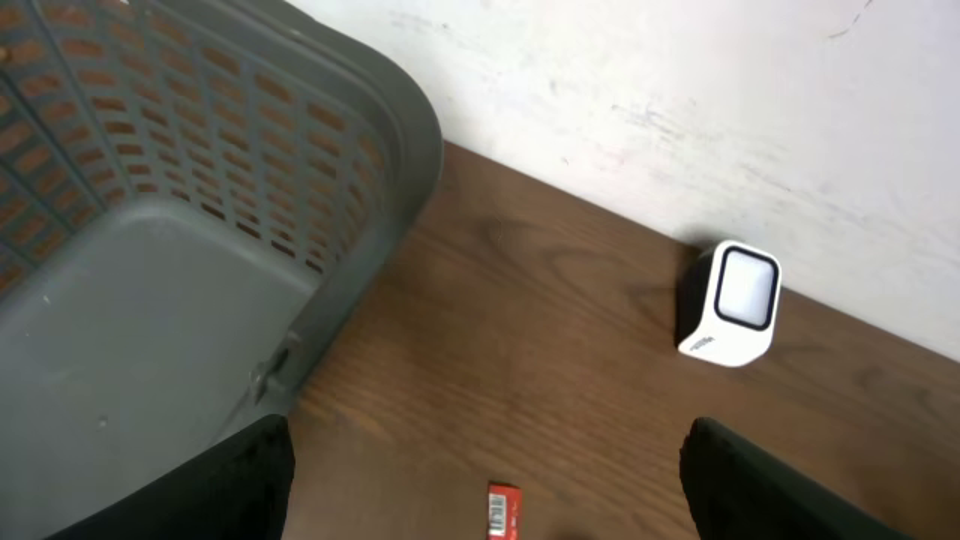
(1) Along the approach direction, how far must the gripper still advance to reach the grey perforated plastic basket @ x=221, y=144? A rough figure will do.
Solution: 31 centimetres along the approach axis.
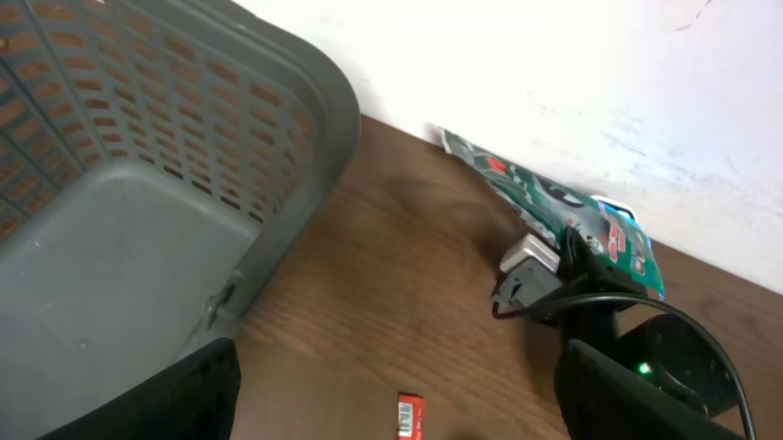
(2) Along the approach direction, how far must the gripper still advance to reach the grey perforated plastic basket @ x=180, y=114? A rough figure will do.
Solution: 31 centimetres along the approach axis.
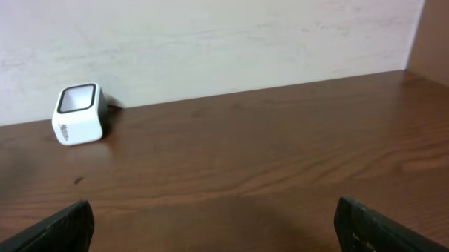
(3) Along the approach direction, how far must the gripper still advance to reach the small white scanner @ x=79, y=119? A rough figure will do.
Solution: 35 centimetres along the approach axis.
